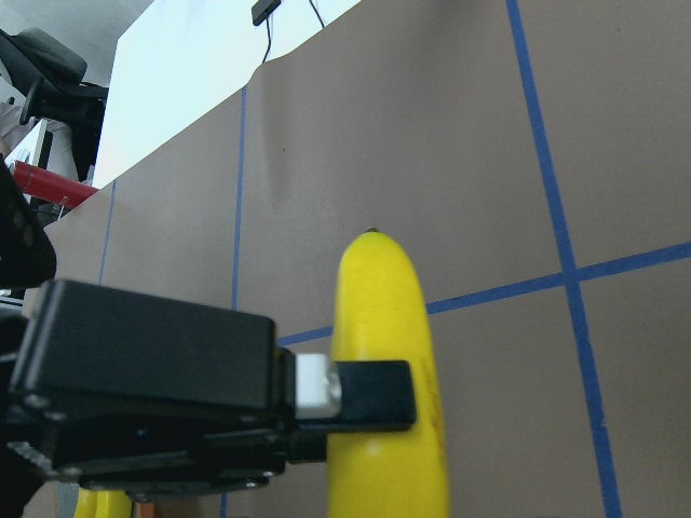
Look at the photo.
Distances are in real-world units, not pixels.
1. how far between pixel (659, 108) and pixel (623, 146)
3.4 centimetres.
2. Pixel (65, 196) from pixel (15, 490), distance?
114.0 centimetres.
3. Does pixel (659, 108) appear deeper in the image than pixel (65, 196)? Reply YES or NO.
NO.
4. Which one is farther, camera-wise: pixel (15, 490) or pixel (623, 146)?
Pixel (623, 146).
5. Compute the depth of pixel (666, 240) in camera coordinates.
33.2 centimetres.
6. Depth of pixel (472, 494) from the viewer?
37.4 centimetres.
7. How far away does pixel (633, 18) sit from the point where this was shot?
38.3 centimetres.
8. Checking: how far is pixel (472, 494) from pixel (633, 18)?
38.5 centimetres.
